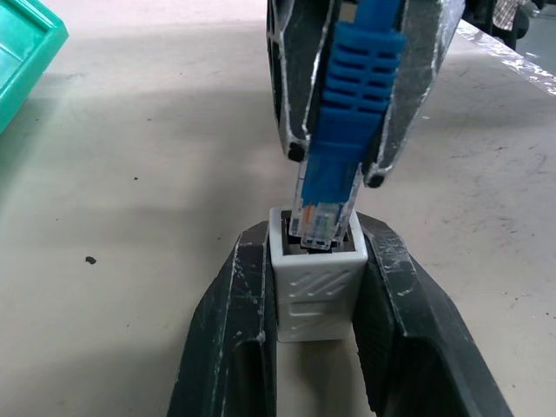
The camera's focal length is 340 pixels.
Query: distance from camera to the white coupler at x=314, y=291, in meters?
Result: about 0.078 meters
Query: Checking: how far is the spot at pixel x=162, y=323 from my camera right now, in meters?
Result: about 0.089 meters
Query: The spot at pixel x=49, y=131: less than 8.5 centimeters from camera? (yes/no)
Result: no
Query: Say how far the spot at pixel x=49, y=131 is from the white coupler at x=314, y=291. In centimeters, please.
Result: about 14.4 centimeters
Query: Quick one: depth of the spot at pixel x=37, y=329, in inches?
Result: about 3.5 inches
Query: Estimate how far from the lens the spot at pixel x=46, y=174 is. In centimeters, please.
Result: about 13.3 centimeters
